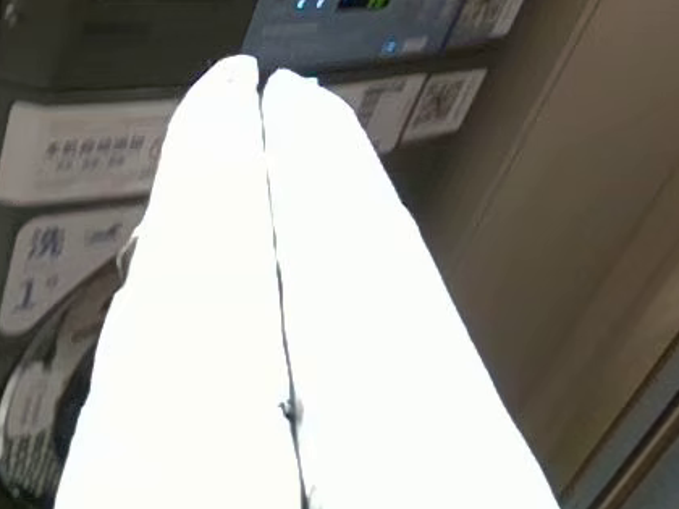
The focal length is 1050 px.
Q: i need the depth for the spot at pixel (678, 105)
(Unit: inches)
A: Roughly 61.2 inches
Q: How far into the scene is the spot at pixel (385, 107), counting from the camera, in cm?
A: Roughly 114.4 centimetres
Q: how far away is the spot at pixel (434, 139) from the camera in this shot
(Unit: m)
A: Roughly 1.280 metres
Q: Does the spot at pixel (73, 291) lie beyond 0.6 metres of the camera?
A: Yep
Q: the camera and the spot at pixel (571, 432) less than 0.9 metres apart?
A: Nope
